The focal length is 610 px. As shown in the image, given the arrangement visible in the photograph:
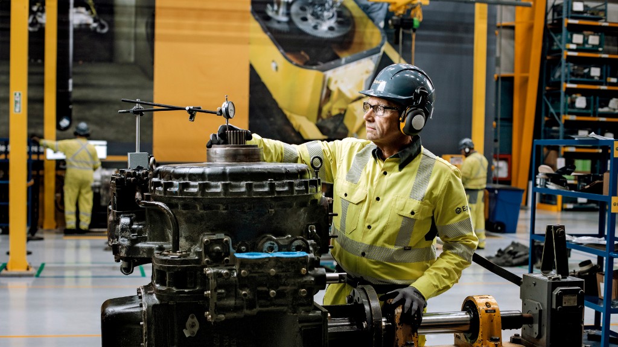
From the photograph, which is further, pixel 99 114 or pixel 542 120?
pixel 542 120

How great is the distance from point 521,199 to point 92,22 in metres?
7.47

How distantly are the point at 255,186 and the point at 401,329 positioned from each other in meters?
0.62

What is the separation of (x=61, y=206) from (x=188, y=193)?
908 cm

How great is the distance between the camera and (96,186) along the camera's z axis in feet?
30.9

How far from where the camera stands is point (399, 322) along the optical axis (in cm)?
175

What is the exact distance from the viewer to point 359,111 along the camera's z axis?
1004cm

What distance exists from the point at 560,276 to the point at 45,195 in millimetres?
9263

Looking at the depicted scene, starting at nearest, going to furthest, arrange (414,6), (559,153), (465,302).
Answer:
1. (465,302)
2. (414,6)
3. (559,153)

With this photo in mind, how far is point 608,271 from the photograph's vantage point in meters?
4.41

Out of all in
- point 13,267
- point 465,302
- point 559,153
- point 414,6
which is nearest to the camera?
point 465,302

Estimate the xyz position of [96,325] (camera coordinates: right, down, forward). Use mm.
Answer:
(-1713, 1231, 4934)

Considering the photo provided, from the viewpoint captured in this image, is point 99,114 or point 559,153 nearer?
point 99,114

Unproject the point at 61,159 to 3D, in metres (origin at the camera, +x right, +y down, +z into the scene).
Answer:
(-3.88, -0.22, 9.60)

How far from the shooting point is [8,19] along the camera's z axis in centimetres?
956

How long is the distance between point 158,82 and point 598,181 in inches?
264

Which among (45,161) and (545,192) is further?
(45,161)

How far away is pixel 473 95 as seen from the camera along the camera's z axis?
33.8 feet

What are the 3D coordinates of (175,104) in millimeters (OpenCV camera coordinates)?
(-2088, -1079, 9539)

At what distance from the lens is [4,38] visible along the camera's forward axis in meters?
9.57

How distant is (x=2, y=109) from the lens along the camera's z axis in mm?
9609

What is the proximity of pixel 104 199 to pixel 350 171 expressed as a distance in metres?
7.91

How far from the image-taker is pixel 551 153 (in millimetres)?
13141
